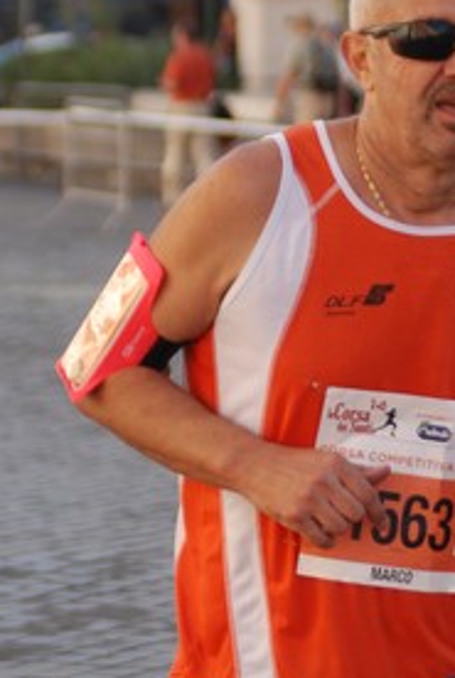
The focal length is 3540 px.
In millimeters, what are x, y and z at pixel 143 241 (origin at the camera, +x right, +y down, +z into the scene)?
(-99, -115, 4194)

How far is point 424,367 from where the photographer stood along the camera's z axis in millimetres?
4026

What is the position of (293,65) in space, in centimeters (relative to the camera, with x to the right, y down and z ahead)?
(58, -238, 3076)

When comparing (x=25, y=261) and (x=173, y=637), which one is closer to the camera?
(x=173, y=637)

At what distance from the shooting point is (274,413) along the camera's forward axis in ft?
13.3

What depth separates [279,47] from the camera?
3656 centimetres

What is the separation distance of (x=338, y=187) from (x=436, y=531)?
0.42m

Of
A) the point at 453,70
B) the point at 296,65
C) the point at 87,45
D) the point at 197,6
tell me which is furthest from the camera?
the point at 197,6

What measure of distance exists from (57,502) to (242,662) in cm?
807

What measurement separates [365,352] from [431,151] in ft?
0.79

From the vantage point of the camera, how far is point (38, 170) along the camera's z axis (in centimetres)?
3697

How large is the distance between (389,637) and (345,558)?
0.10 m

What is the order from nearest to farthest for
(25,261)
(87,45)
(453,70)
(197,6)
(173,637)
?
(453,70)
(173,637)
(25,261)
(87,45)
(197,6)

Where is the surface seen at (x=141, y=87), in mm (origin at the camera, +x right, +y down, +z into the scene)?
(-887, -2600, 36632)

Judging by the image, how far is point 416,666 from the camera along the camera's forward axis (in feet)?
13.2

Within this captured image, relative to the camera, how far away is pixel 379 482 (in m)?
4.00

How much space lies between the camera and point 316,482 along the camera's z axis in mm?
3919

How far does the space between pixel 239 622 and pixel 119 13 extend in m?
43.2

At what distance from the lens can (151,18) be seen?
47878 mm

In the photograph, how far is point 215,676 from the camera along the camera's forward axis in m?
4.09

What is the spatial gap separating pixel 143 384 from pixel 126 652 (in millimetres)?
5003

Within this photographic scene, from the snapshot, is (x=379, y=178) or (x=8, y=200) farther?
(x=8, y=200)

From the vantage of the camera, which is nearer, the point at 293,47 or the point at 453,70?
the point at 453,70
